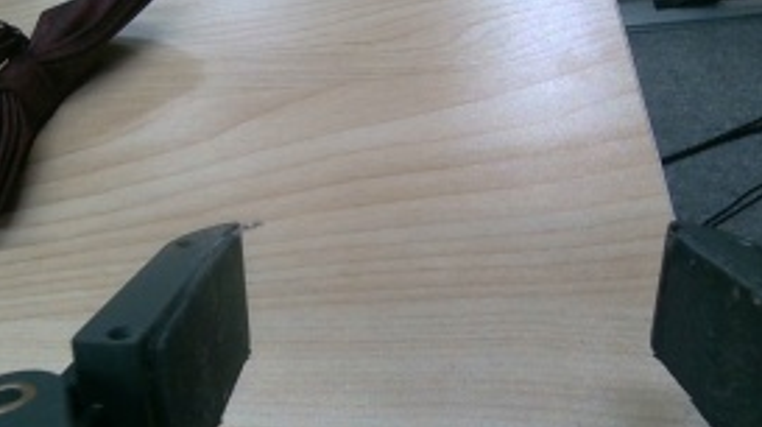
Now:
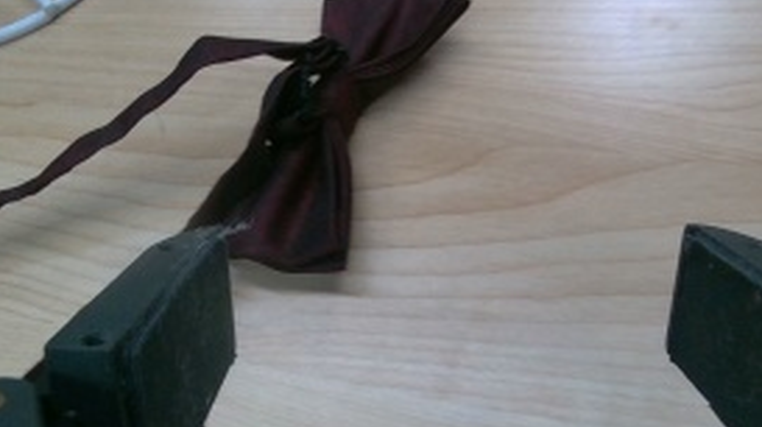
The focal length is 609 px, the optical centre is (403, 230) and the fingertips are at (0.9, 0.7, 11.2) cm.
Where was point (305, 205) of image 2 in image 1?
out of view
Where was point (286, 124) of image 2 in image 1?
out of view
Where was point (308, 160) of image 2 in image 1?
out of view
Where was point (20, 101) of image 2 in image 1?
out of view
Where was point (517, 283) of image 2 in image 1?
[170, 207]
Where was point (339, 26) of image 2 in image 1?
[44, 26]
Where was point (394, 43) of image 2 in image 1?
[87, 30]
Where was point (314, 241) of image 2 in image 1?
out of view
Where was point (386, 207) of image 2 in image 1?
[65, 169]
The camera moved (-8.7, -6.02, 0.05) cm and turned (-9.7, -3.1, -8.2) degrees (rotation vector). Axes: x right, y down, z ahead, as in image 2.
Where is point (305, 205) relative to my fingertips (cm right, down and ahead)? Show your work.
Match in image 1: out of view, so can't triangulate
Estimated depth ≈ 18.1 cm
Right of the camera = (x - centre x) × depth / focal length = (305 - 403) × 18.1 / 609 = -2.9 cm
Down from the camera = (y - centre y) × depth / focal length = (205 - 230) × 18.1 / 609 = -0.7 cm
From the fingertips = (right, down, depth) - fingertips = (-2.9, -0.7, 18.1) - (0.9, 0.7, 11.2) = (-3.8, -1.4, 6.9) cm
Between the fingers? no
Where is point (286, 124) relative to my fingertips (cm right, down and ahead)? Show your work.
Match in image 1: out of view, so can't triangulate
Estimated depth ≈ 18.3 cm
Right of the camera = (x - centre x) × depth / focal length = (286 - 403) × 18.3 / 609 = -3.5 cm
Down from the camera = (y - centre y) × depth / focal length = (124 - 230) × 18.3 / 609 = -3.2 cm
From the fingertips = (right, down, depth) - fingertips = (-3.5, -3.2, 18.3) - (0.9, 0.7, 11.2) = (-4.4, -3.9, 7.1) cm
Between the fingers? no
